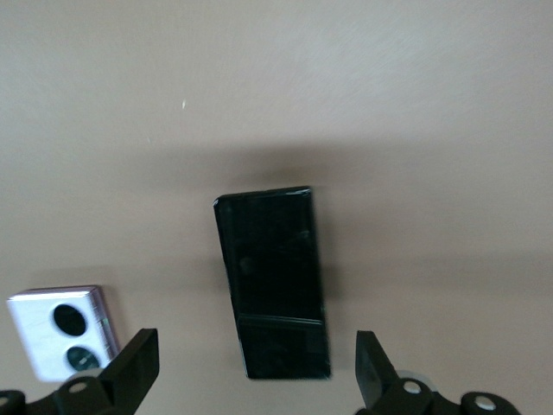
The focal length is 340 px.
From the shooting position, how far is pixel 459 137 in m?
0.216

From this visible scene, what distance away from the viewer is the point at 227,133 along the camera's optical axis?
231 mm

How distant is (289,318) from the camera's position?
250 millimetres

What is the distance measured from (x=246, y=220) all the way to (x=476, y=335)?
196 mm

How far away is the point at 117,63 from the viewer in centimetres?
22.6

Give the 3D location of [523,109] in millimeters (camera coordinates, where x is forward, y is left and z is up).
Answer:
(207, -152, 63)

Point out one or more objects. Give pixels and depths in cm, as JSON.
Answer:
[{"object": "lavender-white phone", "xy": [63, 334], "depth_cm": 28.1}, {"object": "slab", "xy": [272, 277], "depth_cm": 24.1}]

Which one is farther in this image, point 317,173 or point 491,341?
point 491,341

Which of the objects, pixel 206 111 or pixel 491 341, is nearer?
pixel 206 111

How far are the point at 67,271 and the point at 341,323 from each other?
0.231 meters

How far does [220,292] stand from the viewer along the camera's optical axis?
269mm

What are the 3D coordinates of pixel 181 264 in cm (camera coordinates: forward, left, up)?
(26.5, 7.7, -4.3)

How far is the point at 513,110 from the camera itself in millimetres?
208

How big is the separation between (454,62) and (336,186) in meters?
0.104

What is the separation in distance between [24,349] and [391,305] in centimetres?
33.5

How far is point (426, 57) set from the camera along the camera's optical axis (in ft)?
0.671

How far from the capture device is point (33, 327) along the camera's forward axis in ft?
0.930
